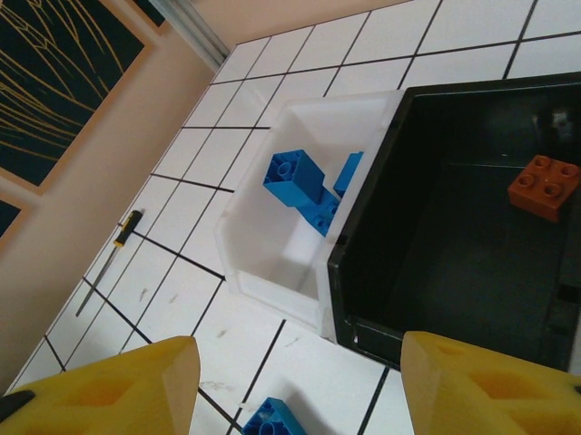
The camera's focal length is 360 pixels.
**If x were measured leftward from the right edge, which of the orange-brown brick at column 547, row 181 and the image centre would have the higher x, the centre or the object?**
The centre

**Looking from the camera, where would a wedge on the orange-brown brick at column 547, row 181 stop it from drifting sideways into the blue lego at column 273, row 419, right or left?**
Left

